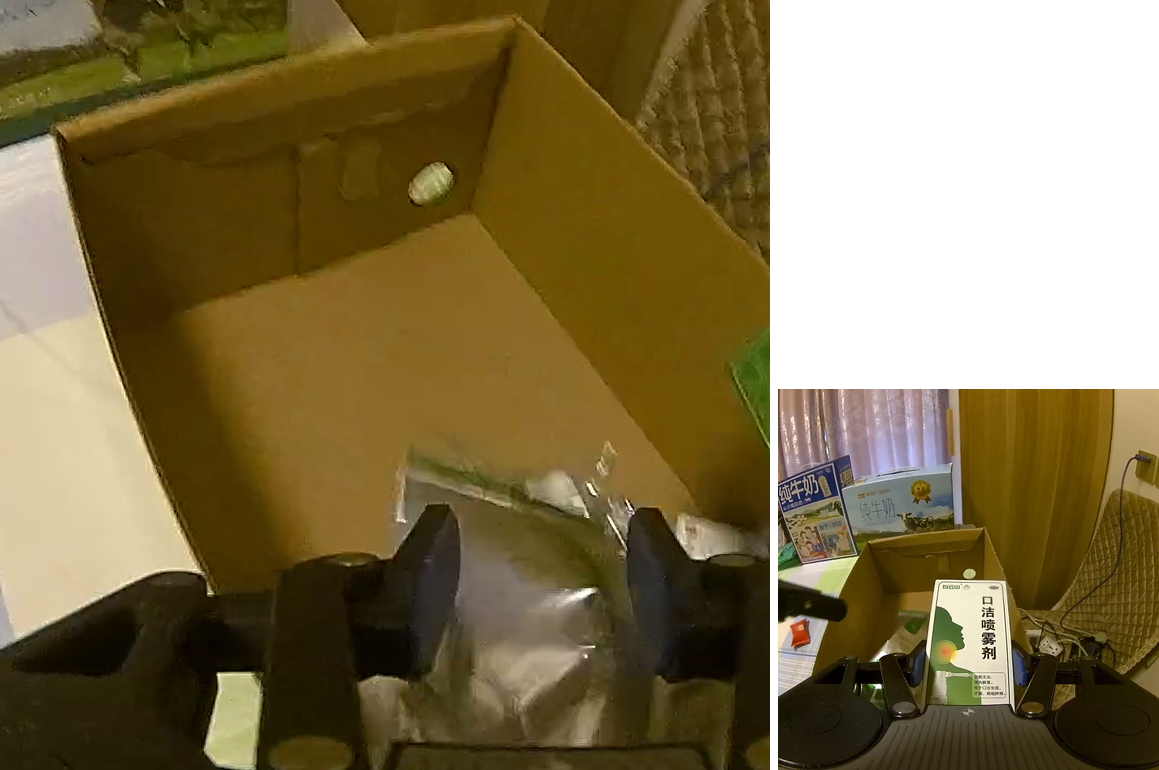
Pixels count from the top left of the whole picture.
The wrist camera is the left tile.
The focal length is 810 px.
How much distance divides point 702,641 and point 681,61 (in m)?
0.800

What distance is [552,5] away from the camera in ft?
2.473

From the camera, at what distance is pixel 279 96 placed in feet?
1.036

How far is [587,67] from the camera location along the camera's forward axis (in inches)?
33.51

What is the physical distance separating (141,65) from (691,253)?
0.341m

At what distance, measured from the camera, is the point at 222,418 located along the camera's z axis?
14.57 inches

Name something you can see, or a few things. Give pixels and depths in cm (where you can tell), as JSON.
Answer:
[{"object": "green label", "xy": [512, 503]}, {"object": "open cardboard box", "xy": [294, 131], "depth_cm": 33.5}]

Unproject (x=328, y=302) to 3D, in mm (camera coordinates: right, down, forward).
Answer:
(-29, -41, 410)

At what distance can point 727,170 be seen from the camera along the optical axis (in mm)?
752

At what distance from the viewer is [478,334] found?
16.08 inches

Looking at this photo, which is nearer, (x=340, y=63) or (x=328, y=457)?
(x=340, y=63)

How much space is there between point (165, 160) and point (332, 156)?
0.262 feet

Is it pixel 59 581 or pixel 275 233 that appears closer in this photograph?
pixel 59 581

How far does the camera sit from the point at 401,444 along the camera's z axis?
0.371 metres

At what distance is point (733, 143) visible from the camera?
73.5cm

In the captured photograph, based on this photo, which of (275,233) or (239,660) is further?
(275,233)

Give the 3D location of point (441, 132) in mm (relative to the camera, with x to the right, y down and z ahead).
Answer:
(25, -122, 381)

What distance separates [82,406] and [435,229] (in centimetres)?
20.9
